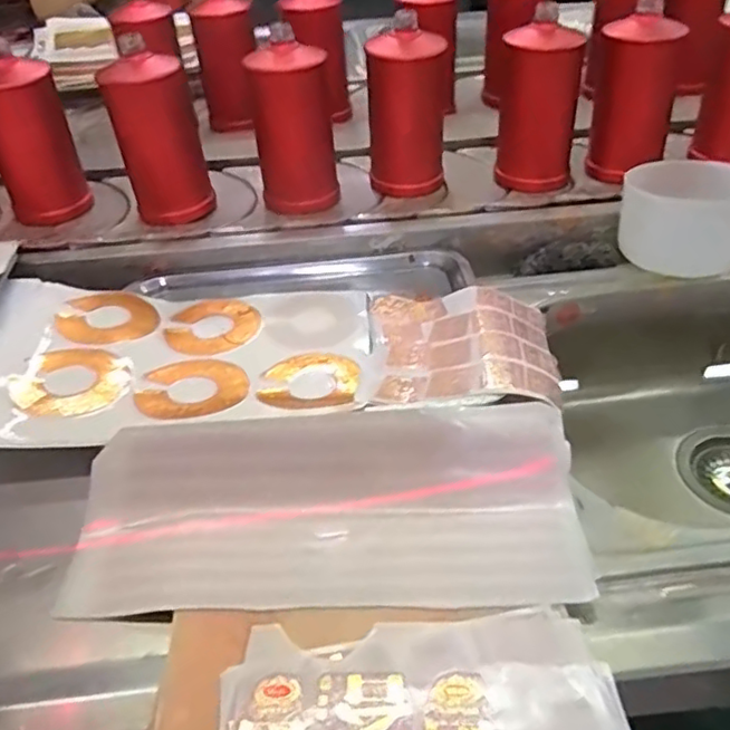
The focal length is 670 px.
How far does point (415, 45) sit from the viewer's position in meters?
0.70

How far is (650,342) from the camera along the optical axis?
727mm

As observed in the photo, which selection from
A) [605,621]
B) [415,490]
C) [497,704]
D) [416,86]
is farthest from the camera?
[416,86]

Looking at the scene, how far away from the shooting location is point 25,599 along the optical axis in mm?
419

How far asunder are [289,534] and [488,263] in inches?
16.48

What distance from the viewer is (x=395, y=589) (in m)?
0.40

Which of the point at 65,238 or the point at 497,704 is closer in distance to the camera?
the point at 497,704

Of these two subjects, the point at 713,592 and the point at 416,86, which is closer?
the point at 713,592

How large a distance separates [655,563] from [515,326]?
0.796ft

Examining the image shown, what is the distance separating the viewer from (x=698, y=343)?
72.4 centimetres

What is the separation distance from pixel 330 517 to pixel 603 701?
18.8 centimetres

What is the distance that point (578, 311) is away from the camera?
0.67m

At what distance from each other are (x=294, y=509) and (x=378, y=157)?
0.48 meters

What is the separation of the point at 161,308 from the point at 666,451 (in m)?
0.51

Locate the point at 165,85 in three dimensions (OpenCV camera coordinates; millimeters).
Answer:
(-208, -292, 693)

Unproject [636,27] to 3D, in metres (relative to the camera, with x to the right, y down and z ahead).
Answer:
(0.293, -0.364, 0.706)

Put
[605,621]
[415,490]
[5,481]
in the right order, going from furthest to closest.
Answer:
1. [5,481]
2. [415,490]
3. [605,621]

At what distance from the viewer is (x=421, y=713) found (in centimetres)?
34.1

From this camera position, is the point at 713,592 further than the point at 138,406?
No

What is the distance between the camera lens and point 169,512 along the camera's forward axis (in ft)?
1.49

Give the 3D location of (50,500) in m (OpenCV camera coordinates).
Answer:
(-0.222, 0.095, 0.483)

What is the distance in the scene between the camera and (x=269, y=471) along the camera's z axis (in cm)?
46.5

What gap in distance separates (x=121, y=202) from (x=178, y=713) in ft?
2.02
